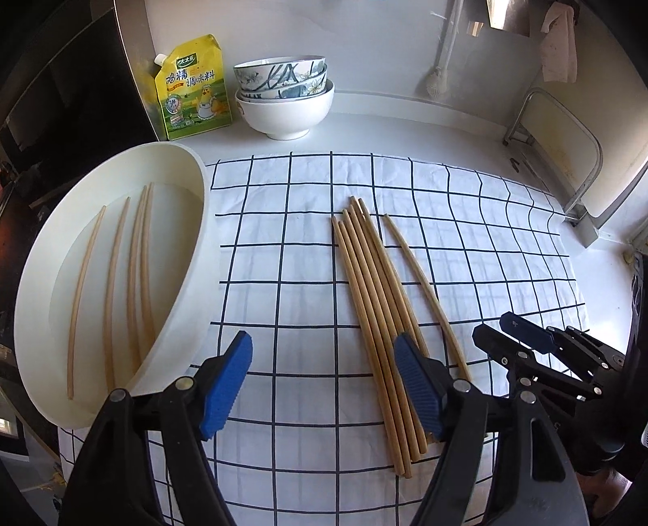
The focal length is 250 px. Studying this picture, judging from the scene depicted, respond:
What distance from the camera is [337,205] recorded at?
0.831ft

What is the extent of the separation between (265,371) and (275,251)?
10.7 centimetres

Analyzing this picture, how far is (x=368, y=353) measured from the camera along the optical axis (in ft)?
0.596

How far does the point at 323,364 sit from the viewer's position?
0.588 ft

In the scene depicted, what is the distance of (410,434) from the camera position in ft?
0.493

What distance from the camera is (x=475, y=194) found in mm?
258

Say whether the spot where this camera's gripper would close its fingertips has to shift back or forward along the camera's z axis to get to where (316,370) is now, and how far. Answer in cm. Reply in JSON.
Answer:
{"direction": "forward", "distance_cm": 4.7}

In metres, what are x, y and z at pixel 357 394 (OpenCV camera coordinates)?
(0.025, 0.092, 0.168)

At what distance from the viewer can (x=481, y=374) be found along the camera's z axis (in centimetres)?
17.3

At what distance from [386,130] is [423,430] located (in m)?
0.397

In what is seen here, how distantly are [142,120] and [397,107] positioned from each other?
42.8 centimetres

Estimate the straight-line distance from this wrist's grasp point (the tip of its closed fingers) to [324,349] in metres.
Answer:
0.060

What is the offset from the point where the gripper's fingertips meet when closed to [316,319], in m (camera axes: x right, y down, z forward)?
(-0.005, 0.003, 0.066)

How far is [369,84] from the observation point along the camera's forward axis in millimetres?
323

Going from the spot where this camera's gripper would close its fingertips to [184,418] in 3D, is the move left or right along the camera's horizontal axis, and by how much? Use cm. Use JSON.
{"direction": "left", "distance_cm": 4.2}

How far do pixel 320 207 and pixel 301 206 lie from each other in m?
0.019

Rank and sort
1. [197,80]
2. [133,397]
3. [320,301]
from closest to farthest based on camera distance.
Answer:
[133,397] → [320,301] → [197,80]

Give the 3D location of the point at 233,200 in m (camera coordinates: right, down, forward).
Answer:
(-0.100, -0.078, 0.254)

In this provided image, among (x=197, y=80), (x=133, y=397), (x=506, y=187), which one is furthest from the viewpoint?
(x=197, y=80)

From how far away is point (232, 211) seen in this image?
24.7 centimetres

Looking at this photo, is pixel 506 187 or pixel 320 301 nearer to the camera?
pixel 320 301

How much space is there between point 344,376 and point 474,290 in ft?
0.496

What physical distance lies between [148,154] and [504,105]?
0.593 m

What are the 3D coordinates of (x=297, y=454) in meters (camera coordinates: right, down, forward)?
(-0.019, 0.134, 0.145)

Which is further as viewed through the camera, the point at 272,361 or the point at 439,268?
the point at 439,268

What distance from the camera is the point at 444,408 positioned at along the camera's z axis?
0.068 metres

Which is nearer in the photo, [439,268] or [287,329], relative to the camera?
[287,329]
